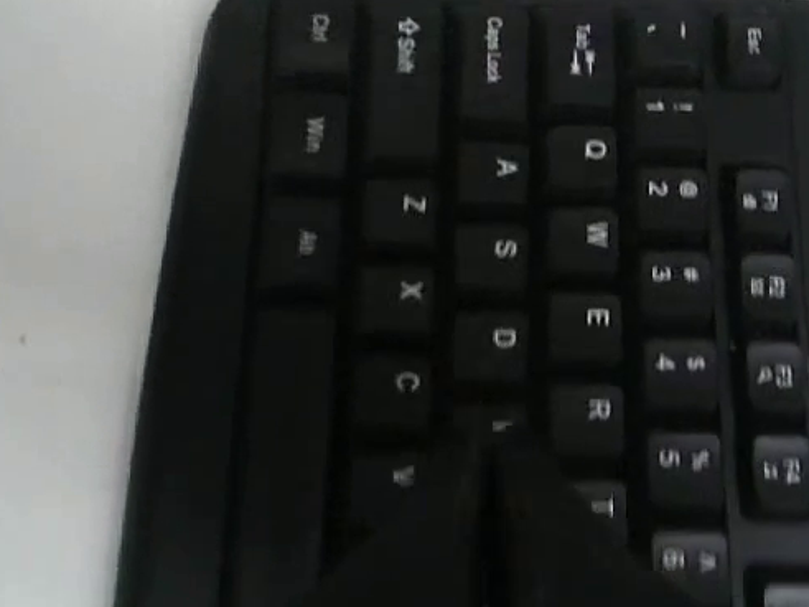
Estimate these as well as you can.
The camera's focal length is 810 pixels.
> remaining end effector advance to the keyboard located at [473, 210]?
64 mm
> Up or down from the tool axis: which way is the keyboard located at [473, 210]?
Up
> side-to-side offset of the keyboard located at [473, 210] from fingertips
Left by 2 mm
